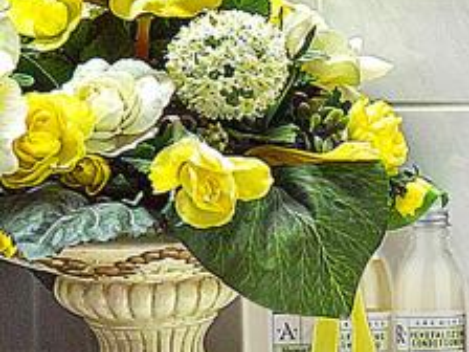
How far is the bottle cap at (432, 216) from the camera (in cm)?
158.7
